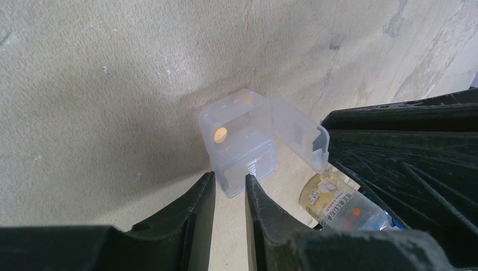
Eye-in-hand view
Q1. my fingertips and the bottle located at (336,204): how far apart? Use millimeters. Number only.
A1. 134

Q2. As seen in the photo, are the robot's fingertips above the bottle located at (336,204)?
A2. yes

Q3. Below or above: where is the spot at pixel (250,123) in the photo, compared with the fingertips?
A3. above

